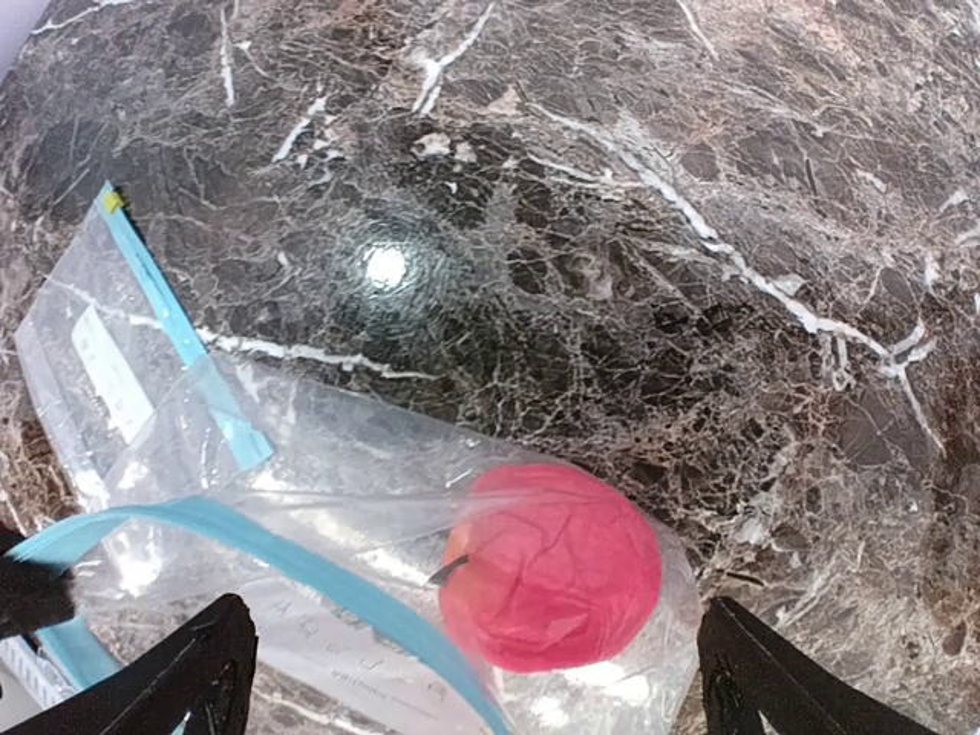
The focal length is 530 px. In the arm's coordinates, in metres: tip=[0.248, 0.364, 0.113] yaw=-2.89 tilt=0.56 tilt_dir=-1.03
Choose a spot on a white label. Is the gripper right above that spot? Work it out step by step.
White label: at (120, 391)
Going straight down, the gripper lands at: (505, 576)
Offset right in the image ≈ -0.211 m
Offset up in the image ≈ 0.053 m
Image right, in the arm's axes = (cos(yaw), sin(yaw)) = (cos(-2.89), sin(-2.89)) = (-0.969, -0.249)
Image up, in the arm's axes = (-sin(yaw), cos(yaw)) = (0.249, -0.969)
Move = offset right × image right + offset up × image up = -0.211 × (-0.969, -0.249) + 0.053 × (0.249, -0.969) = (0.218, 0.001) m
Target = tip + move = (0.248, 0.364) + (0.218, 0.001) = (0.466, 0.365) m
Distance to move = √(0.218² + 0.001²) = 0.218 m
Lined up (within 0.02 m)? 0.218 ≥ 0.02, so no
